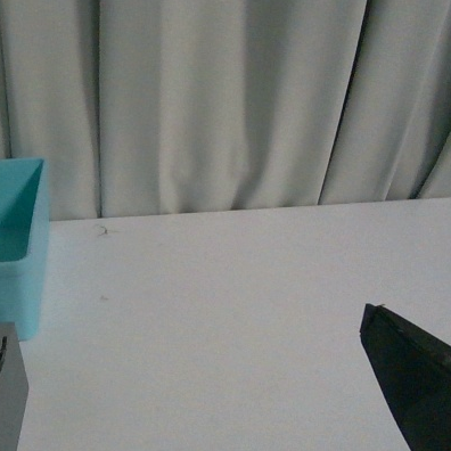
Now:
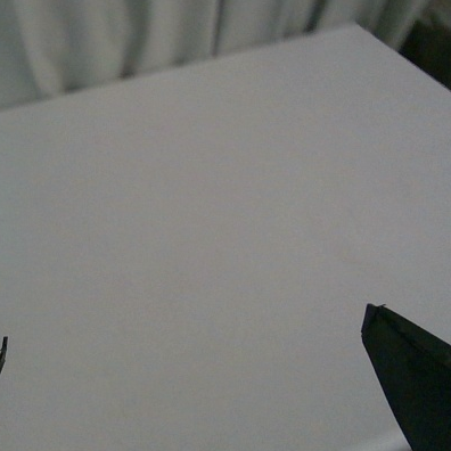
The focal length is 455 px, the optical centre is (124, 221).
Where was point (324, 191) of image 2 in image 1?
hidden
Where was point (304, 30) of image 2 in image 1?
[408, 197]
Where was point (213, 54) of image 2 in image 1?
[319, 203]
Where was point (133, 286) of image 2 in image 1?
[224, 381]
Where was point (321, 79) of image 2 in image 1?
[426, 238]
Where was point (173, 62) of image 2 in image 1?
[281, 204]
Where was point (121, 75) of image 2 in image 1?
[232, 207]
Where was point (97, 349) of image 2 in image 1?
[182, 430]
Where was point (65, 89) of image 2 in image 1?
[181, 210]
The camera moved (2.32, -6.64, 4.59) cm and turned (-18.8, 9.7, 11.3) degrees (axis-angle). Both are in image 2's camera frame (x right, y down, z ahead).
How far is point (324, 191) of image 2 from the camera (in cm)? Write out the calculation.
Same point in image 1: hidden, so can't triangulate
Estimated depth ≈ 46.0 cm
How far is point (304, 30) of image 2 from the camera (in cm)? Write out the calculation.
Same point in image 1: (408, 197)
Lens distortion: small
With the camera's turn undone = (408, 197) rotated by (18.8, -9.7, -11.3) degrees = (306, -1)
Parallax in y = -1 - 30 = -31 px
Pixels from centre = -1 - 221 = -222 px
Depth = (focal length × move down - pixels from centre × move ahead) / parallax = (455 × (-6.64) - (-222) × 4.59) / (-31) = (-3021.2 - (-1018.98)) / (-31) = -2002.22 / (-31) = 64.6 cm
